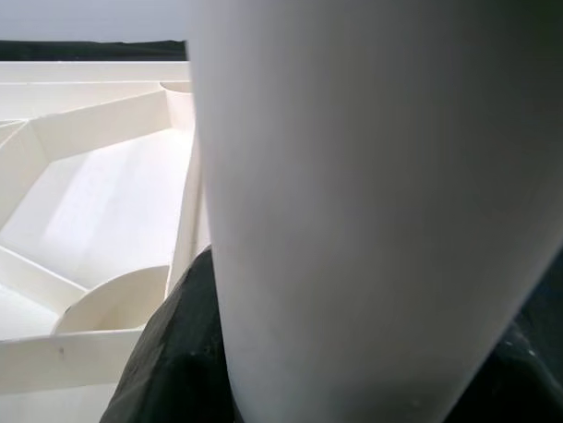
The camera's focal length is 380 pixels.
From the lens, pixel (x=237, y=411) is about 0.066 metres away.
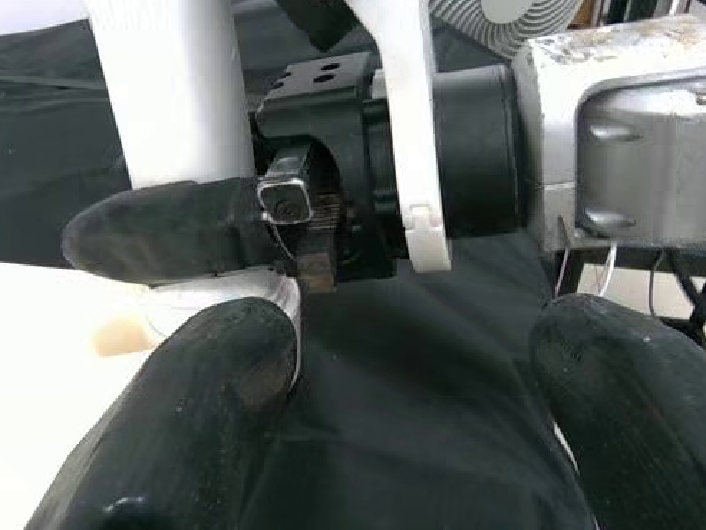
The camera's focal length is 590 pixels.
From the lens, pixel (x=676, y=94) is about 0.129 metres away.
